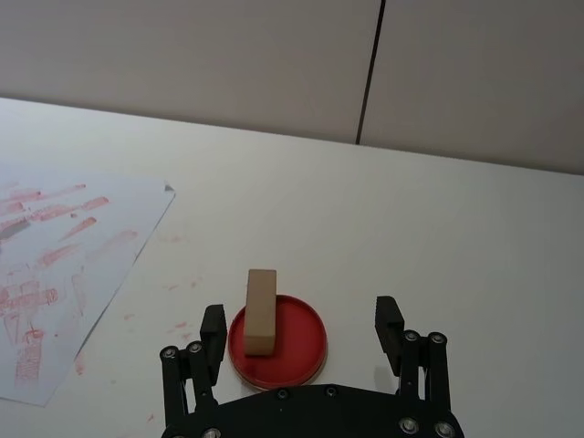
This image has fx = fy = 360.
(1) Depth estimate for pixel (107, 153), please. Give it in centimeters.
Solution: Approx. 37.6 cm.
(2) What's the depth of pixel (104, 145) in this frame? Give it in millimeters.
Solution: Approx. 387 mm.
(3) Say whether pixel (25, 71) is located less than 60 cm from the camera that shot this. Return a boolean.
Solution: True
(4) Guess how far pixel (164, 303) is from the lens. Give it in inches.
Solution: Approx. 10.2 in.
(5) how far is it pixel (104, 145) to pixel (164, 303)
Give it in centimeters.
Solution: Approx. 22.0 cm.
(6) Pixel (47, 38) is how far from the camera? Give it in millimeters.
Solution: Approx. 420 mm.
